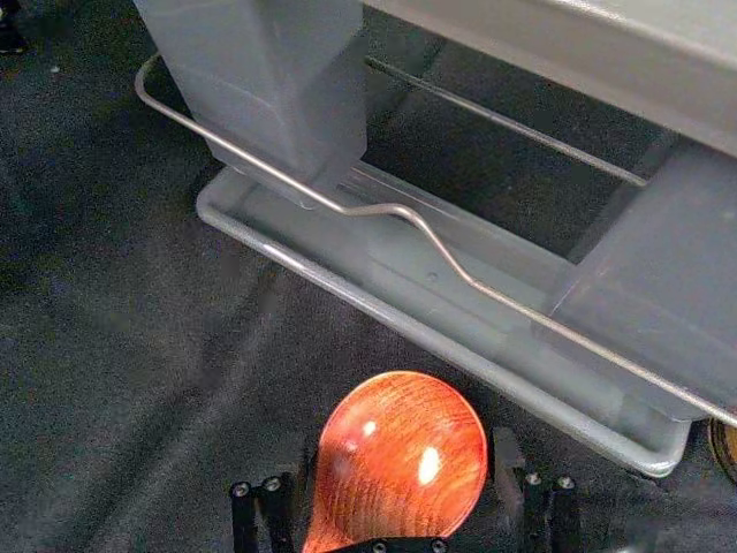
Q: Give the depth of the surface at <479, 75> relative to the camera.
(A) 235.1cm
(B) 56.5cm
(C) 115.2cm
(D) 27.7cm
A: D
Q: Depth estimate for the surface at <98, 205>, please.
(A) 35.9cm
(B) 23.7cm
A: B
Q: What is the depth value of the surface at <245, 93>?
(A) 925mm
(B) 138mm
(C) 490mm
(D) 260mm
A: B
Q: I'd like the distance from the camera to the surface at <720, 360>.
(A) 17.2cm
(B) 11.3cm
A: B
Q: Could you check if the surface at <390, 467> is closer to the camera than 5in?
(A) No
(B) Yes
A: A
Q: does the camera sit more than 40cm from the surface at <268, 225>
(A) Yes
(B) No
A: B
